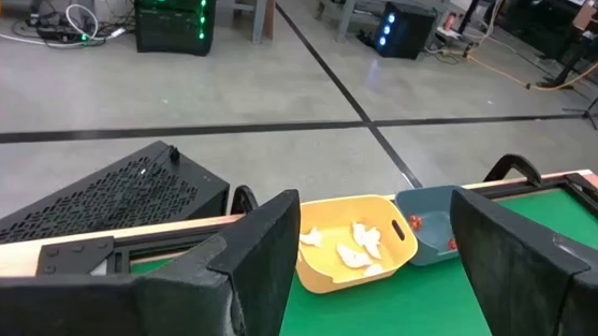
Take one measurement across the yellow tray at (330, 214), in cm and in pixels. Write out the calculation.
Real size ≈ 11.8 cm
Edge pixels: (350, 196), (360, 284)
Apparent size = √((360 - 350)² + (284 - 196)²) = 89 px
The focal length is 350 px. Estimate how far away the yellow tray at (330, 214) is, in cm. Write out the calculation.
Distance from the camera = focal length × real size / apparent size = 350 × 11.8 / 89 = 46.4 cm
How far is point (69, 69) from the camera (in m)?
1.870
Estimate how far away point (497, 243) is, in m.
0.079
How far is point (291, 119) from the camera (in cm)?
205.3
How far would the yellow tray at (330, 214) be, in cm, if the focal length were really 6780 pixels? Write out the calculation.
Distance from the camera = focal length × real size / apparent size = 6780 × 11.8 / 89 = 898.9 cm
